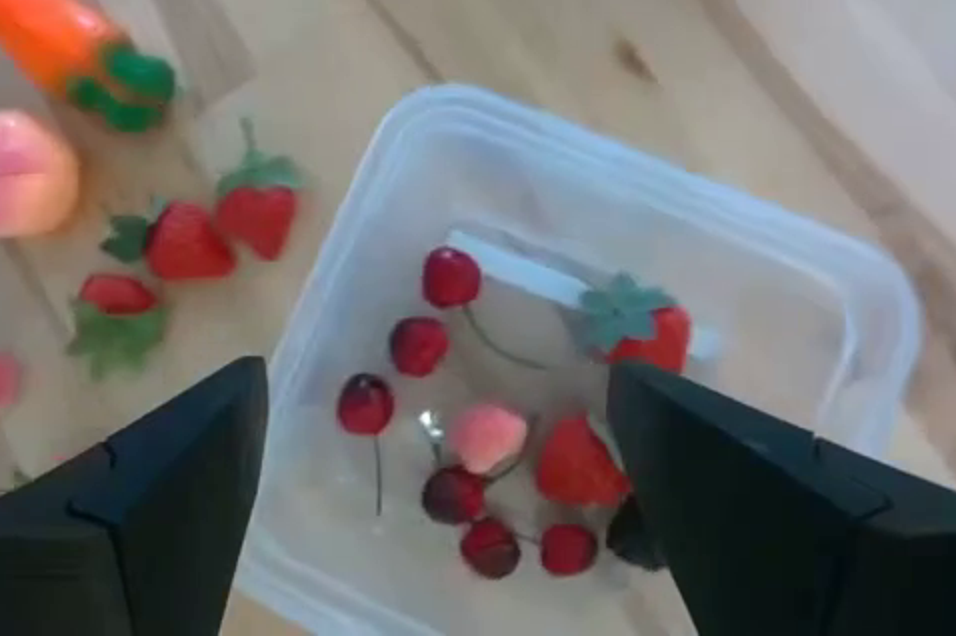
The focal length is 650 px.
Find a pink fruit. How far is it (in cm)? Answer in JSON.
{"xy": [489, 429], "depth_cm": 24.6}
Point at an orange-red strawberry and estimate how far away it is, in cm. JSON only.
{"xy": [583, 479], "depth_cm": 23.9}
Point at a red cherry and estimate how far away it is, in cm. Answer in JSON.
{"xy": [453, 275], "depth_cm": 25.3}
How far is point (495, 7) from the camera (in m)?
0.282
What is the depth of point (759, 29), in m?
0.270
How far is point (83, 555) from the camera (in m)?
0.052
